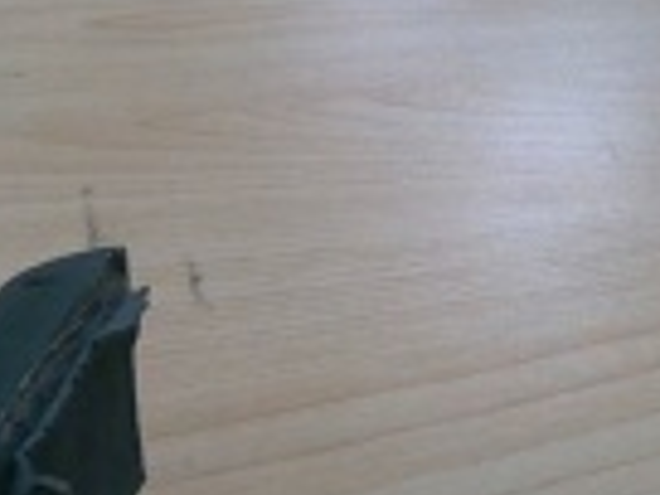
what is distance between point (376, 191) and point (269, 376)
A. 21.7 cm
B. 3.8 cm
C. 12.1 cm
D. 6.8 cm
D.
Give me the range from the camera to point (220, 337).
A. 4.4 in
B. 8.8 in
B.
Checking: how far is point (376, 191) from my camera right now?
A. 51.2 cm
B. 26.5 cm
B.
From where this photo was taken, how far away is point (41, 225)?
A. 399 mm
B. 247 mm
B.
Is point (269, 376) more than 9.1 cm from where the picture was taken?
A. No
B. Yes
B.
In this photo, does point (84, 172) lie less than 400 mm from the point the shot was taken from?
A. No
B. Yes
B.
